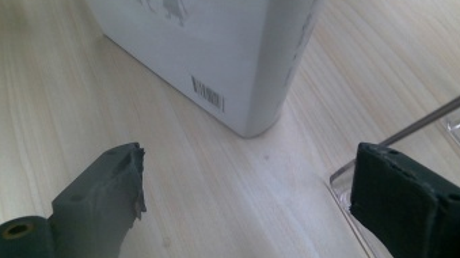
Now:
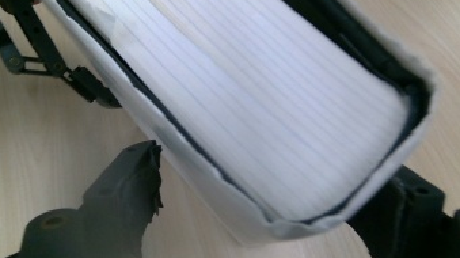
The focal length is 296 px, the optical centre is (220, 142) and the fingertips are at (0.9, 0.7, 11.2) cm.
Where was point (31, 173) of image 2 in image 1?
out of view
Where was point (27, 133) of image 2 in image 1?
out of view
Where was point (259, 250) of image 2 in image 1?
[259, 140]
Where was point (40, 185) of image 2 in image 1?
out of view
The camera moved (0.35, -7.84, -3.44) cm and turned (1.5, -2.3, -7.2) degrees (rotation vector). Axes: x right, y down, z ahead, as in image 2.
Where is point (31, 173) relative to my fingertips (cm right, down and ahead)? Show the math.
Same point in image 1: out of view, so can't triangulate
Depth by eye ≈ 26.1 cm
Right of the camera ≈ -16.8 cm
Down from the camera ≈ 2.8 cm
Offset = (right, down, depth) - fingertips = (-16.8, 2.8, 26.1) - (0.9, 0.7, 11.2) = (-17.7, 2.1, 14.9) cm
Would the fingertips close on that exact spot? no
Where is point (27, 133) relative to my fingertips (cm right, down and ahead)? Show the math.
Same point in image 1: out of view, so can't triangulate
Depth by eye ≈ 27.7 cm
Right of the camera = (x - centre x) * depth / focal length = (27 - 220) * 27.7 / 296 = -18.1 cm
Down from the camera = (y - centre y) * depth / focal length = (133 - 142) * 27.7 / 296 = -0.8 cm
Offset = (right, down, depth) - fingertips = (-18.1, -0.8, 27.7) - (0.9, 0.7, 11.2) = (-19.0, -1.5, 16.5) cm
Would the fingertips close on that exact spot? no
